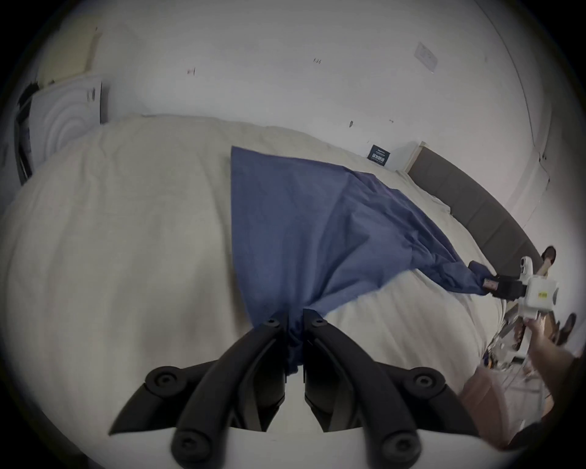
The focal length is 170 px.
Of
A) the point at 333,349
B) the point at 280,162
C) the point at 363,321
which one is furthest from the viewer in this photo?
the point at 280,162

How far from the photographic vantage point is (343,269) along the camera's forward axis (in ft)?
0.63

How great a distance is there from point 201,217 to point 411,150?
1.48m

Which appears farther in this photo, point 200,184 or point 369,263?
point 200,184

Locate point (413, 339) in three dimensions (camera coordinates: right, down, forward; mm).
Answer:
(170, 148, 178)

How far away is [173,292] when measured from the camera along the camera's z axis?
13.7 cm

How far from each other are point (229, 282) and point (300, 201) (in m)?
0.15

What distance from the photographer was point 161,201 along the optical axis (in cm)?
20.4

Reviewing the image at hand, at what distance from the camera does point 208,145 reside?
1.264ft

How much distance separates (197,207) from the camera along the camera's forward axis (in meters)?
0.22

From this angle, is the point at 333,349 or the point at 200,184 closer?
the point at 333,349

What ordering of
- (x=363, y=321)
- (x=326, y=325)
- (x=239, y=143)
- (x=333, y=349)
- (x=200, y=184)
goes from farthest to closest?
(x=239, y=143) → (x=200, y=184) → (x=363, y=321) → (x=326, y=325) → (x=333, y=349)

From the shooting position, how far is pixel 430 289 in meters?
0.24

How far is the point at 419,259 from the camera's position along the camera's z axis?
0.861 feet

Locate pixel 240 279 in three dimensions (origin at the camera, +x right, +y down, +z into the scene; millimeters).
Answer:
(-51, 42, 159)

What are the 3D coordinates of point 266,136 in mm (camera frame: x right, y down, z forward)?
(-101, -376, 594)

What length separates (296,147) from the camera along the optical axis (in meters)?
0.60

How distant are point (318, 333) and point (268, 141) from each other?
2.014ft

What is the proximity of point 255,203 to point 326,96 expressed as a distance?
948mm

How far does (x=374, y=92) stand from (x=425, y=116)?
499mm

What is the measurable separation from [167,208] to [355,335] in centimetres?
28.9

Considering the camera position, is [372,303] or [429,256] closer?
[372,303]

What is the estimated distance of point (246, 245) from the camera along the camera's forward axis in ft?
0.60
